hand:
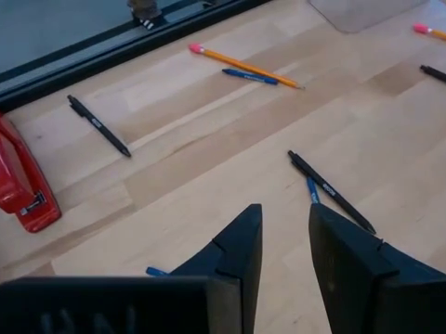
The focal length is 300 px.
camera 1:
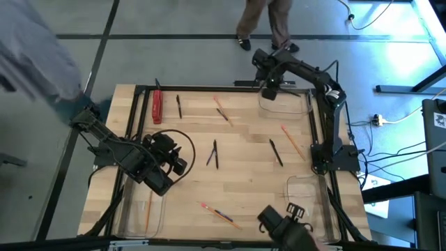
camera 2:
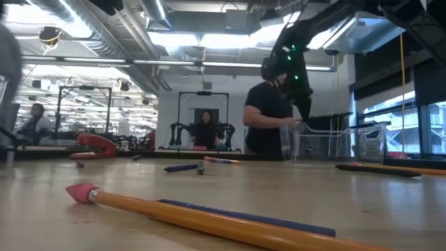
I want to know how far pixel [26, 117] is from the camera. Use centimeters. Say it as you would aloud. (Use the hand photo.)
Forty-five centimetres.
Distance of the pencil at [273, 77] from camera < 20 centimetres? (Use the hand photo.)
No.
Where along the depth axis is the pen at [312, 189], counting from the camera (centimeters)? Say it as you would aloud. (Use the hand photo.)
Thirty-six centimetres.
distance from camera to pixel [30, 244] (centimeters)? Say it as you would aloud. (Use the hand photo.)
Thirty-seven centimetres.
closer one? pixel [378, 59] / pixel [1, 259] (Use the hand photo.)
Pixel [1, 259].
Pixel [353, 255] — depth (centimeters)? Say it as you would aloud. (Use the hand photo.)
Seven centimetres.
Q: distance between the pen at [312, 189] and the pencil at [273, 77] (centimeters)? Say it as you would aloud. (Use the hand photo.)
Nineteen centimetres.
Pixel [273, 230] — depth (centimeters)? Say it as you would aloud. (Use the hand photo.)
Thirty-five centimetres.
